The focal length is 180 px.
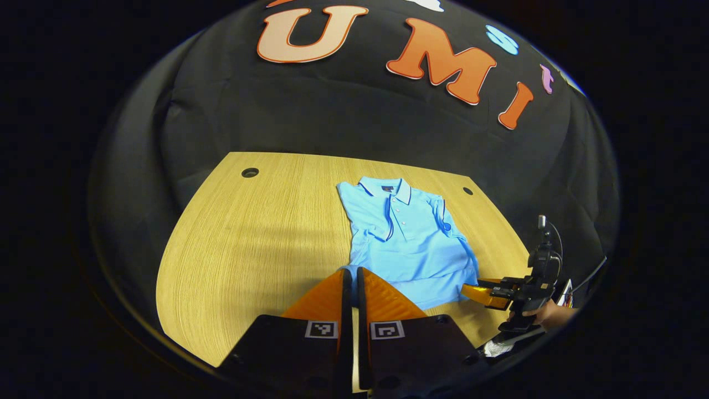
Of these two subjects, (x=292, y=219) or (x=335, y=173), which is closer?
(x=292, y=219)

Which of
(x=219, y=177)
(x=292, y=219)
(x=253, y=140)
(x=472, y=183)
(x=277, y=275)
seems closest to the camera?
(x=277, y=275)

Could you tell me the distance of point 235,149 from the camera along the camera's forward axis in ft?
1.733

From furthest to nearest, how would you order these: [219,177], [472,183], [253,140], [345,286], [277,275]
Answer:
[472,183], [253,140], [219,177], [277,275], [345,286]

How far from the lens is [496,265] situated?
371mm

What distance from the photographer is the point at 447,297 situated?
0.285 metres

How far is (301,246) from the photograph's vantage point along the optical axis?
34.2cm

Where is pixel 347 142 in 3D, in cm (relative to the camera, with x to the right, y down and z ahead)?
(-2.5, -24.7, 59.1)

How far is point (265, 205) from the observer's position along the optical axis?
40.8 cm

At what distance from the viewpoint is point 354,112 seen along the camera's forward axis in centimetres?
49.5

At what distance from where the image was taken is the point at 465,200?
60.9 centimetres

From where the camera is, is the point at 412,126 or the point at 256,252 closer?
the point at 256,252

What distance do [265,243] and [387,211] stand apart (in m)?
0.310

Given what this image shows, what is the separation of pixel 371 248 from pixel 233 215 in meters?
0.339

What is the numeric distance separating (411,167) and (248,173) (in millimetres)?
637

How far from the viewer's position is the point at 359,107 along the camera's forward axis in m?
0.481

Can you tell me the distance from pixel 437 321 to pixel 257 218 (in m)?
0.412

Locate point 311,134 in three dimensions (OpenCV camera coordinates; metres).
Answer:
(-0.147, -0.270, 0.548)

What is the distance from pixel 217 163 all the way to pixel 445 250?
33.01 inches

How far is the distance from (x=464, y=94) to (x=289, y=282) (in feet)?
2.561

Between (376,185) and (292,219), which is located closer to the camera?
(292,219)

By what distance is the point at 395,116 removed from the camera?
506 millimetres

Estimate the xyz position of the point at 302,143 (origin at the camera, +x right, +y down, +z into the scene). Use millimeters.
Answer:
(-184, -243, 575)
